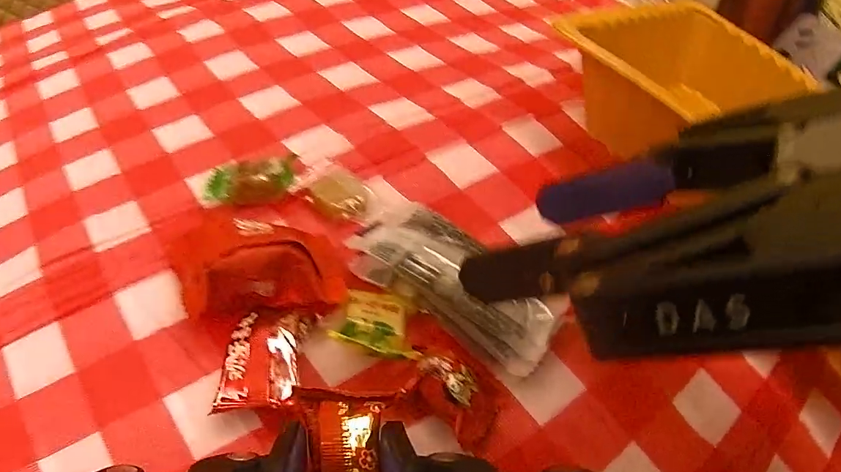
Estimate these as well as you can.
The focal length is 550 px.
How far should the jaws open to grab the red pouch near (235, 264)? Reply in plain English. About 0.034 m, judging by the image.
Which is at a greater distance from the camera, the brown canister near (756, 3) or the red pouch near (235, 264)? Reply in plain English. The brown canister is more distant.
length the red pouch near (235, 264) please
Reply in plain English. Looks like 0.068 m.
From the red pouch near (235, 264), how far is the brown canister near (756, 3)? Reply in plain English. The distance is about 0.552 m.
